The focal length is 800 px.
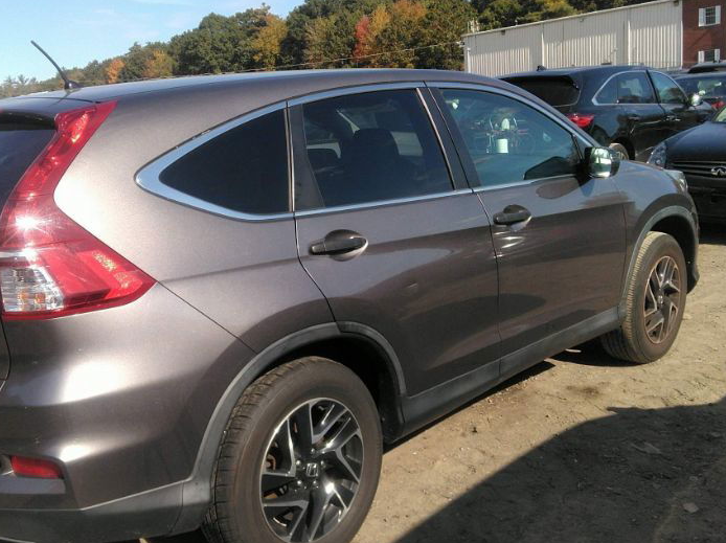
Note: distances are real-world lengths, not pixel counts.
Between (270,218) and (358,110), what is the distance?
79 centimetres

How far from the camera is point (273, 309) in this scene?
2.62 m

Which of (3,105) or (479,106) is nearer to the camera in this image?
(3,105)

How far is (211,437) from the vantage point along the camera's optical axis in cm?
251

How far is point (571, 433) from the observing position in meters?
4.09

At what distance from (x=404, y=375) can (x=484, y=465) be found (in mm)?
864

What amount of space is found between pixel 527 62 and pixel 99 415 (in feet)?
150

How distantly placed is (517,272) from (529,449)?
887 mm

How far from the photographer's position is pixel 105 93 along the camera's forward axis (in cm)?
273

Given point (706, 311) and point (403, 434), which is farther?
point (706, 311)

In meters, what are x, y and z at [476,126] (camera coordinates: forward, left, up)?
(3.82, -0.53, 0.69)

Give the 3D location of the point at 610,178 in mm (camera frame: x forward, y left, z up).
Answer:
(4454, -1336, 505)

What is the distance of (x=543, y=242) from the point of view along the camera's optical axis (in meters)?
3.87

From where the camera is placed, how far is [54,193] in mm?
2302

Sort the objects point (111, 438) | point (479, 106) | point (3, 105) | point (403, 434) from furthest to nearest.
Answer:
point (479, 106) > point (403, 434) > point (3, 105) > point (111, 438)

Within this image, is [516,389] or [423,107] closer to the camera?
[423,107]

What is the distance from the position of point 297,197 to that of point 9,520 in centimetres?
143

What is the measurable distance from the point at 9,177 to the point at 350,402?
4.69 feet

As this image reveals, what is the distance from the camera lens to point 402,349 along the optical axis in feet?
10.3

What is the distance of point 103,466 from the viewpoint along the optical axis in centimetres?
230

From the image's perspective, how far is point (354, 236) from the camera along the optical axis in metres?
2.96

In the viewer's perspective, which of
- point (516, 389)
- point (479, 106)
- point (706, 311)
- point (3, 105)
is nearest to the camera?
point (3, 105)

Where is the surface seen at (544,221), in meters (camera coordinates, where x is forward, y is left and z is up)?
(3.89, -0.86, 0.24)
